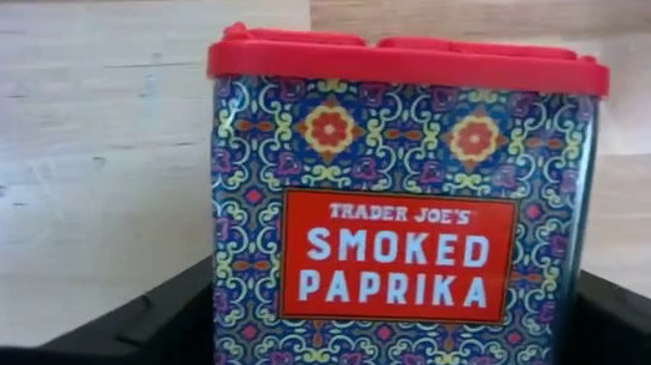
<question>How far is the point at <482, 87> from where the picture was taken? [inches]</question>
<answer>I'd estimate 2.4 in.</answer>
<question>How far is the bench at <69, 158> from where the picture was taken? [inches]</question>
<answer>I'd estimate 3.9 in.</answer>
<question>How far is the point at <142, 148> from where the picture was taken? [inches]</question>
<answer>I'd estimate 4.0 in.</answer>
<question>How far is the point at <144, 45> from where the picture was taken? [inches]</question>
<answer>I'd estimate 3.8 in.</answer>
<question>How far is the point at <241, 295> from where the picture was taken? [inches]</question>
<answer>I'd estimate 2.5 in.</answer>
